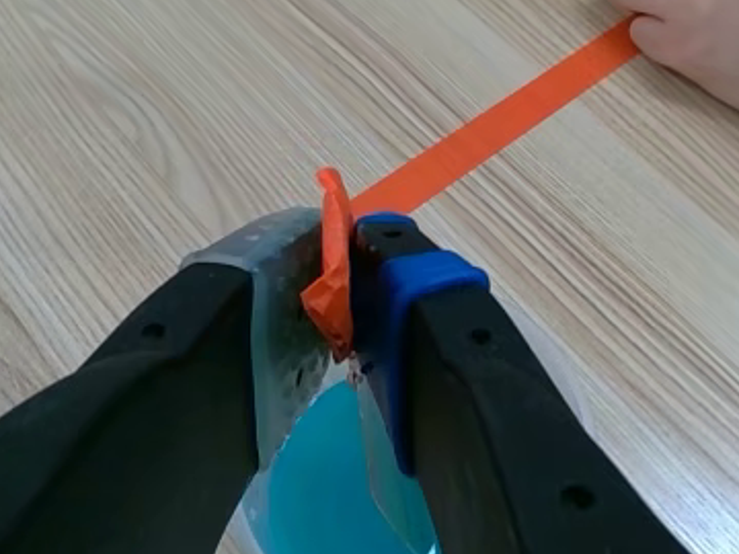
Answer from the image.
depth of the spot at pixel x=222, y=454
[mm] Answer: about 100 mm
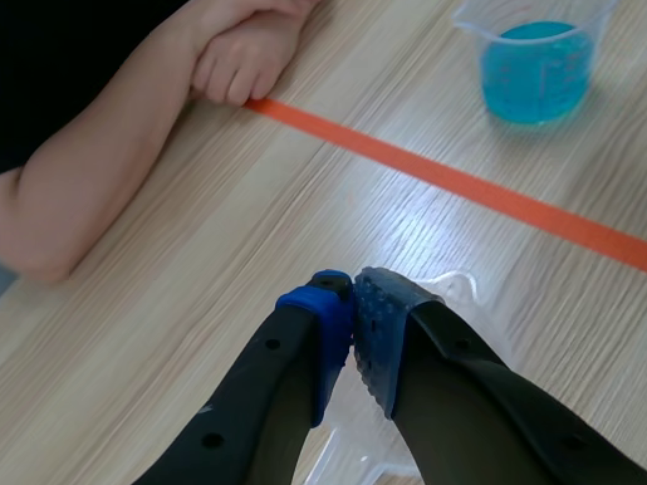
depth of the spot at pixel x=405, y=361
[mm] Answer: about 73 mm
